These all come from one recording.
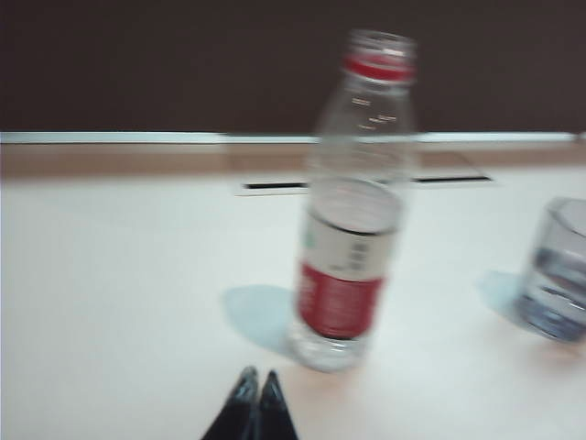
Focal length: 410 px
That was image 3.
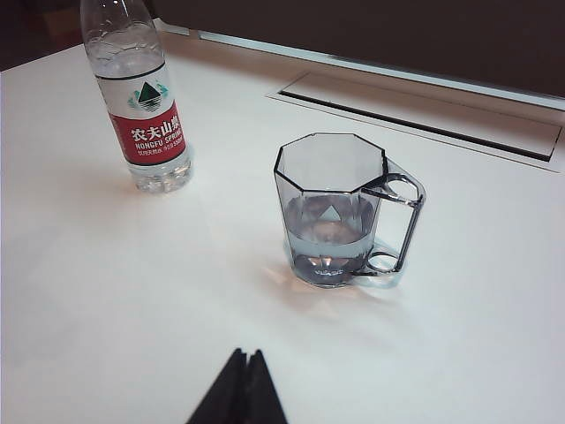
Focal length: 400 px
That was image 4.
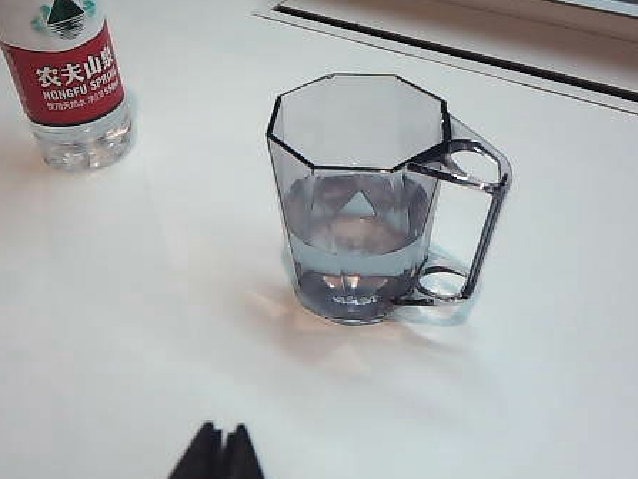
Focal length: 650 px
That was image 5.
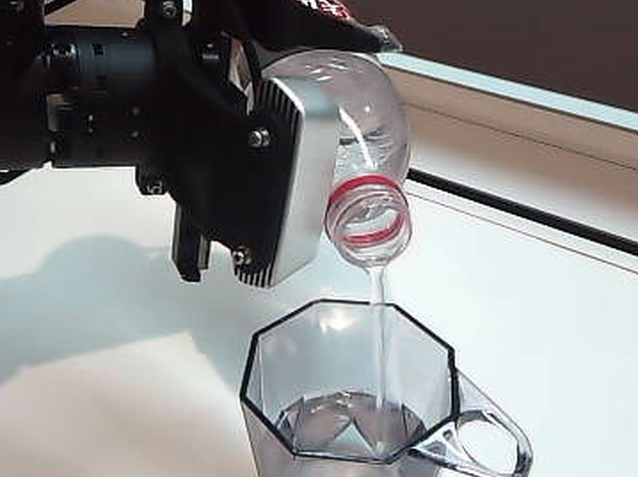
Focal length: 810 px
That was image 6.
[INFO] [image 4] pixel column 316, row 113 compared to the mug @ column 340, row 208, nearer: the mug @ column 340, row 208
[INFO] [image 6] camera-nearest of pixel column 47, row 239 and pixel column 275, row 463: pixel column 275, row 463
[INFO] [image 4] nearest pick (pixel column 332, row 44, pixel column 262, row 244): pixel column 262, row 244
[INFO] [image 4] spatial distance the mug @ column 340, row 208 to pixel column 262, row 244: 4.8 in
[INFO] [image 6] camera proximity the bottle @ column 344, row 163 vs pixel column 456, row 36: the bottle @ column 344, row 163
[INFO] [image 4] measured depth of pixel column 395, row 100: 23.0 in
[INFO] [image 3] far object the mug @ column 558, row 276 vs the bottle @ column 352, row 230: the mug
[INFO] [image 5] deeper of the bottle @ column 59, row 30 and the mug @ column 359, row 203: the bottle
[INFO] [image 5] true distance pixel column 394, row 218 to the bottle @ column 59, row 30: 8.9 in
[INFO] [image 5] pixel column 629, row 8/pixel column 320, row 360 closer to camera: pixel column 320, row 360
